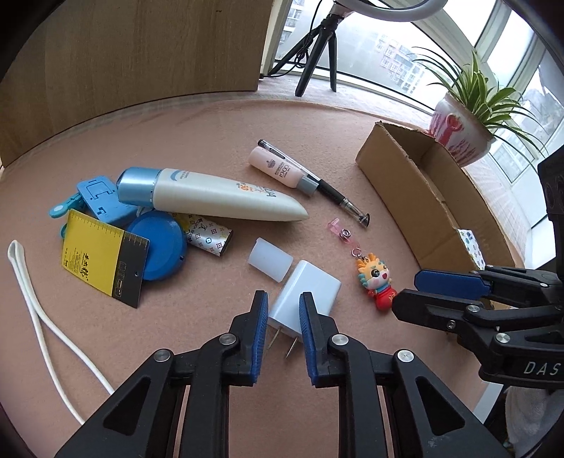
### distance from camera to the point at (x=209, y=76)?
Roughly 10.2 inches.

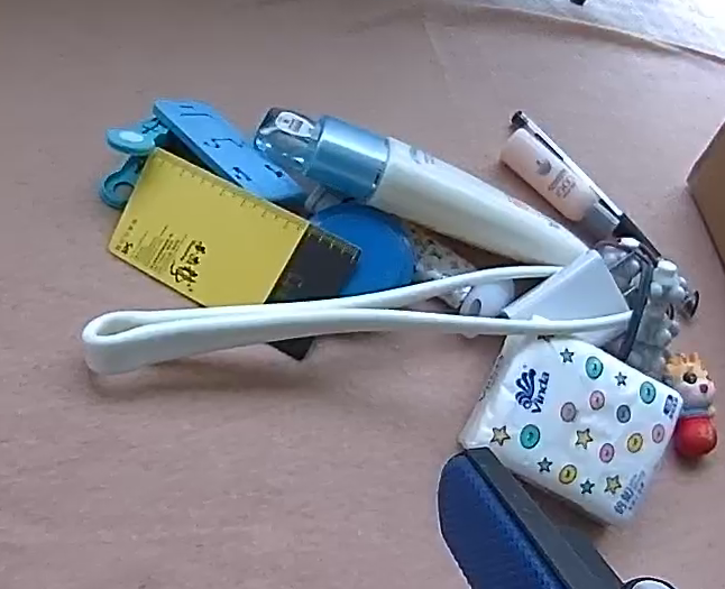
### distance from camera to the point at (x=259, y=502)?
Roughly 9.0 inches.

